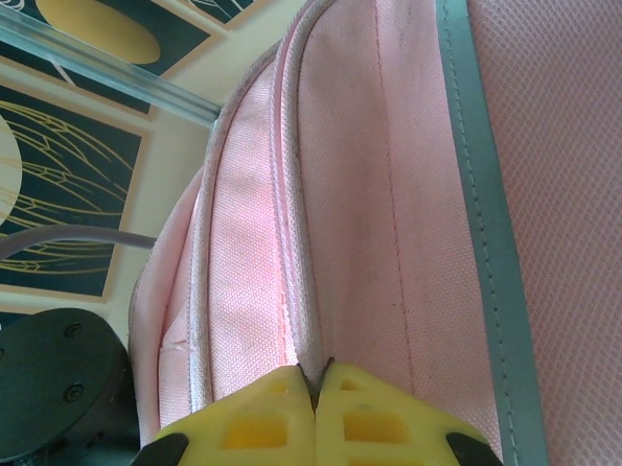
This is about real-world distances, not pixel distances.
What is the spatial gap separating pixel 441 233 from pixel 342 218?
28mm

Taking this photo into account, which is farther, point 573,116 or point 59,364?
point 59,364

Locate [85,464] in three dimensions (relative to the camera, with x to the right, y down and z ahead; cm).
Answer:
(-7.8, 8.0, 13.9)

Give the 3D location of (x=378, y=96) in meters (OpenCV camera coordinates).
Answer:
(0.022, -0.044, 0.133)

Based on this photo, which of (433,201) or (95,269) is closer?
(433,201)

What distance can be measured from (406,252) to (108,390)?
11.1 cm

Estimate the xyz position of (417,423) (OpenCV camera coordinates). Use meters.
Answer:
(0.018, 0.032, 0.069)

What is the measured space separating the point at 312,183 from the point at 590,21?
3.45 inches

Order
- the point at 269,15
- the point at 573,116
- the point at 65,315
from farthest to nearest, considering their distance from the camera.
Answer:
the point at 269,15, the point at 65,315, the point at 573,116

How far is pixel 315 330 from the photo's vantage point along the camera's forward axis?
0.305 feet

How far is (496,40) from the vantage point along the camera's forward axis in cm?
11.7

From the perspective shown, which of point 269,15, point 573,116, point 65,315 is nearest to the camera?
point 573,116

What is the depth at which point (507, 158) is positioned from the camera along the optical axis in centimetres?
11.0

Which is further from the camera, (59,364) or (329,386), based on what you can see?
(59,364)

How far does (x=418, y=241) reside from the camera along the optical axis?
119mm

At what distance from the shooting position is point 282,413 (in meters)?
0.074

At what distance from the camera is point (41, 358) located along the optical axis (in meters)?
0.146

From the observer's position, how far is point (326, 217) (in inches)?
4.41

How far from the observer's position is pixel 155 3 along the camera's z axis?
1.780 feet

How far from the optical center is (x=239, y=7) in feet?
1.706

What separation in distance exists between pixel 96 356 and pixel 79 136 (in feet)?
2.234

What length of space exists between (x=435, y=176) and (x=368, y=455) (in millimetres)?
81

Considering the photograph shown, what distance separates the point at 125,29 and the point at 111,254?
1.232ft
